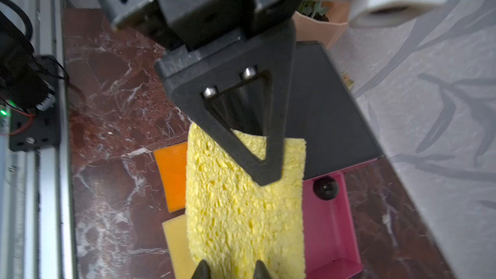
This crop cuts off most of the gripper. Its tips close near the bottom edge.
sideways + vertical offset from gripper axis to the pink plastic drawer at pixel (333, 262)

7.4 inches to the right, 8.5 inches down.

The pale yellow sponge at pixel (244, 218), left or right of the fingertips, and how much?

0.3 inches to the right.

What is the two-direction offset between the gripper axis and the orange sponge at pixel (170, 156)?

4.5 inches to the left, 2.4 inches down.

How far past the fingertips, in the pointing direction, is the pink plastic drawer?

6.5 inches.

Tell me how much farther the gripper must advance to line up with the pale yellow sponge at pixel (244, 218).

0.7 inches.

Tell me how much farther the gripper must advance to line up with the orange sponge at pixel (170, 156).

10.1 inches.

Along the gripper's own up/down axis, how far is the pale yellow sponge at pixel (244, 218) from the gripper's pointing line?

0.6 inches up.

